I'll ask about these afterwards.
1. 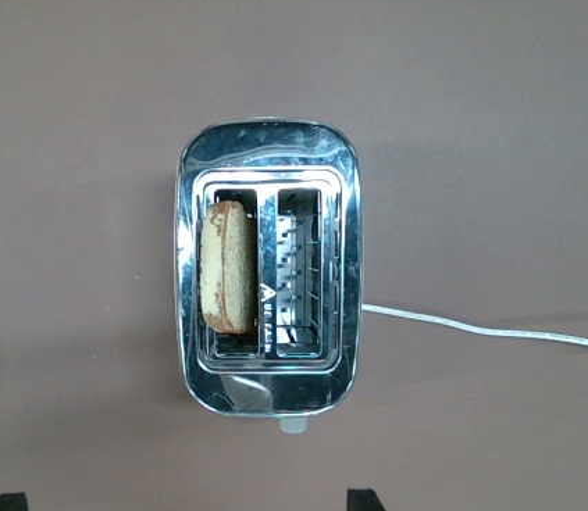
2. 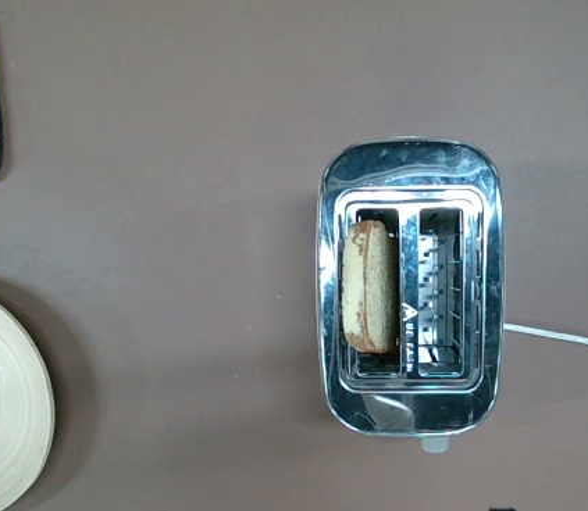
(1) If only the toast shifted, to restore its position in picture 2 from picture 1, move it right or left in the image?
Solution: right
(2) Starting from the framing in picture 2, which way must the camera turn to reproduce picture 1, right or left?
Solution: right
